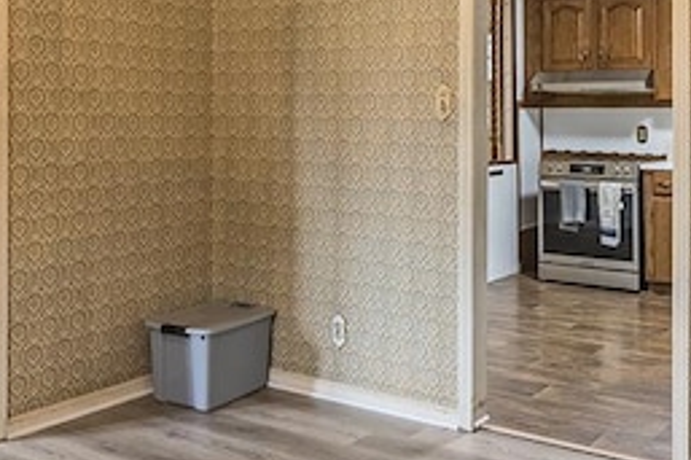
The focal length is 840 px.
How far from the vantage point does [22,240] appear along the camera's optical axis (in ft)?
11.8

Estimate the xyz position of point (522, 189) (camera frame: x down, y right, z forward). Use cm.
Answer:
(-36, 152, 710)

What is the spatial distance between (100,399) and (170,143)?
47.9 inches

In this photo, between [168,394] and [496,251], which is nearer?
[168,394]

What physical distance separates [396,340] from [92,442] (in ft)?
4.37

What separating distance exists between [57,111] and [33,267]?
664 millimetres

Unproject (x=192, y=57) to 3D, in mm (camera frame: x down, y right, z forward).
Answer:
(-880, -769, 4230)

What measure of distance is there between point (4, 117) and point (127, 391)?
142 cm

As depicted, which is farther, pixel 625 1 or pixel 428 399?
pixel 625 1

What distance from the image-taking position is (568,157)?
6.61 m

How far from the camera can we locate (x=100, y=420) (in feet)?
12.6

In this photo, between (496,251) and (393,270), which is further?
(496,251)

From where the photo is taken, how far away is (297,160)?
411 cm

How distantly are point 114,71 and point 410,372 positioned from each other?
1918 mm

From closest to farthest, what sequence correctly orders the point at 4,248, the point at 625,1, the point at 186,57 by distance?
the point at 4,248, the point at 186,57, the point at 625,1

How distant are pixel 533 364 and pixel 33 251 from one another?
259cm

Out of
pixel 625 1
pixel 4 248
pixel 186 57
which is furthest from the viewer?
pixel 625 1

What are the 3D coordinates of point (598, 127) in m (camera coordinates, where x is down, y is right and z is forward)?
(-0.87, 2.13, 6.90)

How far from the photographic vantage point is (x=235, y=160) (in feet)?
14.2

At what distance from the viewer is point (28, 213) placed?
11.8 feet

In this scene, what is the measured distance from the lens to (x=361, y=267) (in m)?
3.96

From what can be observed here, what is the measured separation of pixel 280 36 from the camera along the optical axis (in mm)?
4075

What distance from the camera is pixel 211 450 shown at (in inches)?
139
